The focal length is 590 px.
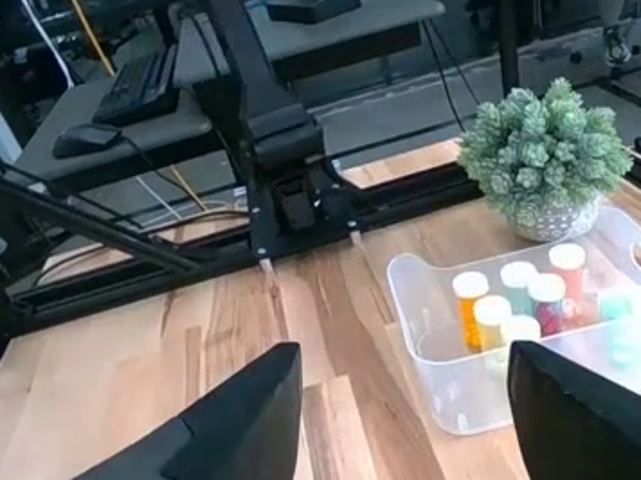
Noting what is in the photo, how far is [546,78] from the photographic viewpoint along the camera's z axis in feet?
10.55

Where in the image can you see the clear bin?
(474, 391)

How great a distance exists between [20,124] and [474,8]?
103.46 inches

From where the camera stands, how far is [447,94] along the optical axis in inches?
131.29

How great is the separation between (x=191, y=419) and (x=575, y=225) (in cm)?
51.8

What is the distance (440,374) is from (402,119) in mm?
2988

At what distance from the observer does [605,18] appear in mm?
2925

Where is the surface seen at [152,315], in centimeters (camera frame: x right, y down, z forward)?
(-18.1, 8.2, 64.1)

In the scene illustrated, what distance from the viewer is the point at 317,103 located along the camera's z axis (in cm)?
361.4

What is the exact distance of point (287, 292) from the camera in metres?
0.61

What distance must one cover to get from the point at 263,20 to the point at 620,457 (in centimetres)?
119.5

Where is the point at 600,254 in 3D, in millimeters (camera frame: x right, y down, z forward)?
(259, 13, 522)

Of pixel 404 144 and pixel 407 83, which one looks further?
pixel 407 83

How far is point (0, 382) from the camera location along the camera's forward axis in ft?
1.98

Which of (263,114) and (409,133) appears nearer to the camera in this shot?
(263,114)

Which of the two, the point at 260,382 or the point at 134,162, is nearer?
the point at 260,382

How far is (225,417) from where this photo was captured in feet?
0.24

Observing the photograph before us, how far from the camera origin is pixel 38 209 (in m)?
0.61
